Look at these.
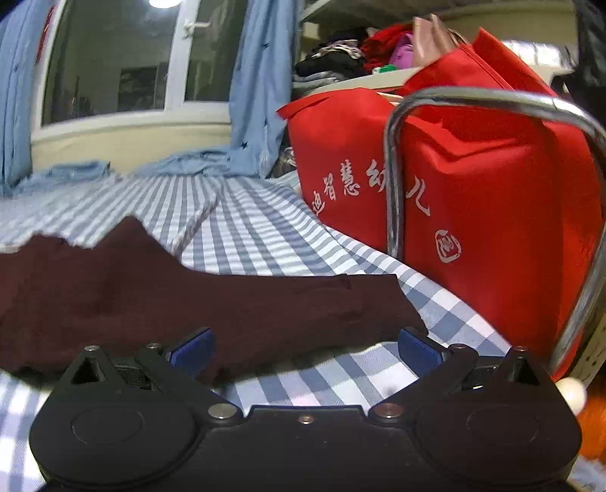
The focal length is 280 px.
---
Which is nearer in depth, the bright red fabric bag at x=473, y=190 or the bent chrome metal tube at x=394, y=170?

bright red fabric bag

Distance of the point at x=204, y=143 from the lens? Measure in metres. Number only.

1.234

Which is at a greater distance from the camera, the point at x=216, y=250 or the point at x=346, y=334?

point at x=216, y=250

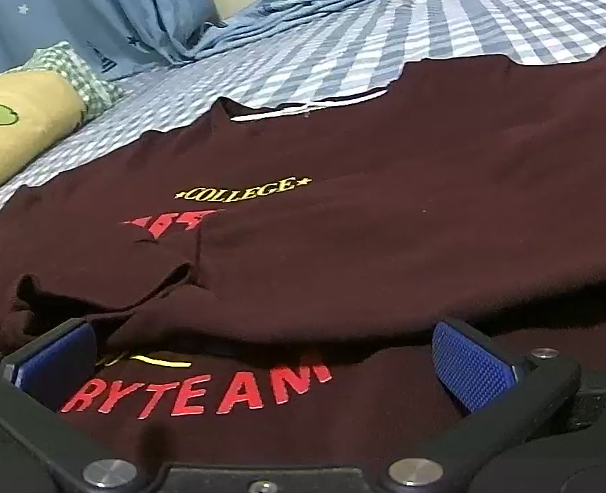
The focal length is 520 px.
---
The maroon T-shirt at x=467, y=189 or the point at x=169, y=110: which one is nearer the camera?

maroon T-shirt at x=467, y=189

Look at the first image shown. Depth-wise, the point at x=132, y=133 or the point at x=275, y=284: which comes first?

point at x=275, y=284

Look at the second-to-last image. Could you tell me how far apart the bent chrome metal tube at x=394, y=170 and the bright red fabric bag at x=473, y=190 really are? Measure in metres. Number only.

0.107

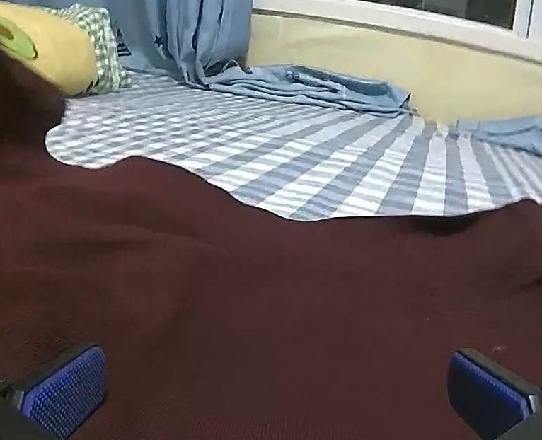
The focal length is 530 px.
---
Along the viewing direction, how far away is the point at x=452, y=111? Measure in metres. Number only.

1.385

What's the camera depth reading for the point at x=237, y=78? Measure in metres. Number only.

1.352

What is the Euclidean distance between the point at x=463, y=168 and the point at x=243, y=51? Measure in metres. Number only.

0.838

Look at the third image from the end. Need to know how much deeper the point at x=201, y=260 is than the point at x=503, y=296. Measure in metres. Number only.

0.126

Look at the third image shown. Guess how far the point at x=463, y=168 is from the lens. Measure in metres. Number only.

0.780

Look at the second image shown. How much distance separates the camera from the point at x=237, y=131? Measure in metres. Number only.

0.473

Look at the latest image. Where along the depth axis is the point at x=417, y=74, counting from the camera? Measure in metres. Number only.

1.389

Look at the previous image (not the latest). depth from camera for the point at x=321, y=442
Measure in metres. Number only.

0.146

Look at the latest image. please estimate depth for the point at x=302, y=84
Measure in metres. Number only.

1.339

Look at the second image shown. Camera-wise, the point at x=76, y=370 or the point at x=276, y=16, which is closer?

point at x=76, y=370

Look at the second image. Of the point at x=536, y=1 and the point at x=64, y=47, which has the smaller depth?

point at x=536, y=1

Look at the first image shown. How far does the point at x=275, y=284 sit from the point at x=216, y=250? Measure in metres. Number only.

0.128

